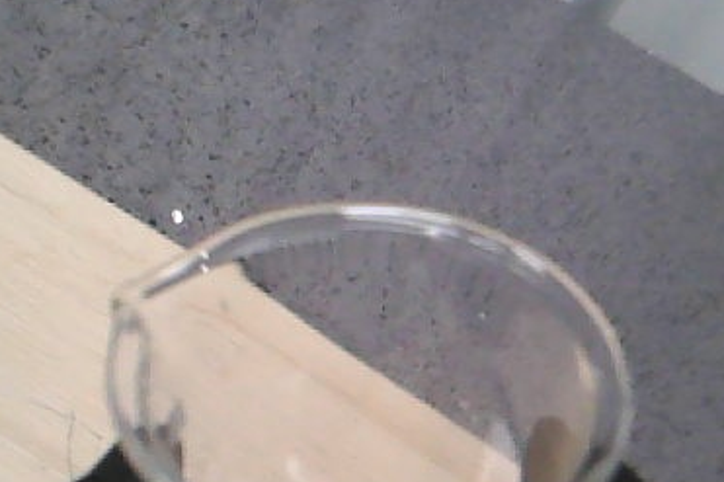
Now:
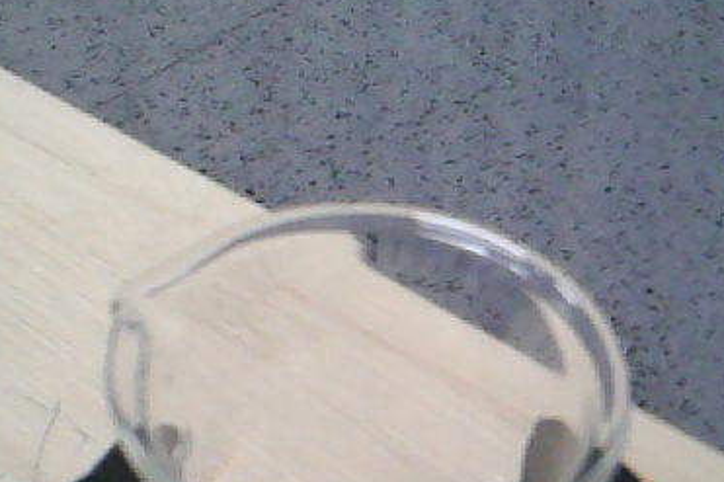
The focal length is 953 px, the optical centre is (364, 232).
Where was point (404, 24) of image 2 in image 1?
[251, 73]
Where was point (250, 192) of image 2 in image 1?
[154, 223]
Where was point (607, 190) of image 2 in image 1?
hidden
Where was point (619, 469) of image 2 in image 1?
on the gripper
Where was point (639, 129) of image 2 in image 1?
[427, 192]
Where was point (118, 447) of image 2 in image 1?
on the gripper
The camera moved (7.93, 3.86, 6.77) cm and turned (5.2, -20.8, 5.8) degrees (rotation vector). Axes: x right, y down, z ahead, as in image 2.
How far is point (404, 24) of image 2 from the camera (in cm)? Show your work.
Match in image 1: (251, 73)
Lens distortion: small
With the camera's turn undone = (251, 73) rotated by (-5.2, 20.8, -5.8) degrees = (590, 154)
Parallax in x = 590 − 404 = 186 px
Pixels from centre = 590 − 364 = 226 px
Depth = (focal length × move right − pixels from centre × move ahead) / parallax = (953 × 7.93 − 226 × 6.77) / 186 = (7557.29 − 1530.02) / 186 = 6027.27 / 186 = 32.4 cm
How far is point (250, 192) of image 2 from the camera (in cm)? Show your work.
Match in image 1: (154, 223)
Lens distortion: small
With the camera's turn undone = (154, 223) rotated by (-5.2, 20.8, -5.8) degrees = (508, 314)
Parallax in x = 508 − 250 = 258 px
Pixels from centre = 508 − 364 = 144 px
Depth = (focal length × move right − pixels from centre × move ahead) / parallax = (953 × 7.93 − 144 × 6.77) / 258 = (7557.29 − 974.88) / 258 = 6582.41 / 258 = 25.5 cm
